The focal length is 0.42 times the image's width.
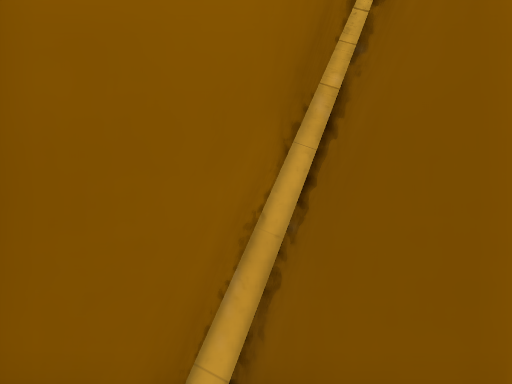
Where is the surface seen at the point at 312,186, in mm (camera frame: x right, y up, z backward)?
(97, 9, -384)

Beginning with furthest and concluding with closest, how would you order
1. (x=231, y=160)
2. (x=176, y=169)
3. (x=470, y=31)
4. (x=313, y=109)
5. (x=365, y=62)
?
(x=313, y=109)
(x=365, y=62)
(x=231, y=160)
(x=176, y=169)
(x=470, y=31)

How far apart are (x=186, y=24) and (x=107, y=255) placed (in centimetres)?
11.5

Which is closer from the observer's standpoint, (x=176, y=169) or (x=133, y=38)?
(x=133, y=38)

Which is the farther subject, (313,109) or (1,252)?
(313,109)

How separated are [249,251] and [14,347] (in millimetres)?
650

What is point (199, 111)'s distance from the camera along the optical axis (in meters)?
0.14

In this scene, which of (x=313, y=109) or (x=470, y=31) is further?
(x=313, y=109)

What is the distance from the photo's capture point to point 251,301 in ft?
2.13

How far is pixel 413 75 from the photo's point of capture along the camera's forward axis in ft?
0.30

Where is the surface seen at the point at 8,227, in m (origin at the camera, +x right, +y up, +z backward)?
(-0.072, -0.010, -0.065)

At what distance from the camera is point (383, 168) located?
0.277 feet

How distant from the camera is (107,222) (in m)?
0.10

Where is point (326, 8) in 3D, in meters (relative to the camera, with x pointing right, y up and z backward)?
(0.143, 0.371, -0.454)

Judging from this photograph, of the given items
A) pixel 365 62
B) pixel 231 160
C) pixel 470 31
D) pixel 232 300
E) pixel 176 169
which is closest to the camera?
pixel 470 31

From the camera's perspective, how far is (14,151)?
6.0 cm

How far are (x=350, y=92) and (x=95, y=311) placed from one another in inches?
16.31

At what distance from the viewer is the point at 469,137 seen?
44 millimetres

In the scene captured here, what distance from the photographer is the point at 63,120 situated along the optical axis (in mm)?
68

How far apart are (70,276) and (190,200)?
0.09 meters

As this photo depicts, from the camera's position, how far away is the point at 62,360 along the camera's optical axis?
0.11 meters

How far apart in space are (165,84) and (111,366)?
0.19 m

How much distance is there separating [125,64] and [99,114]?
20 mm
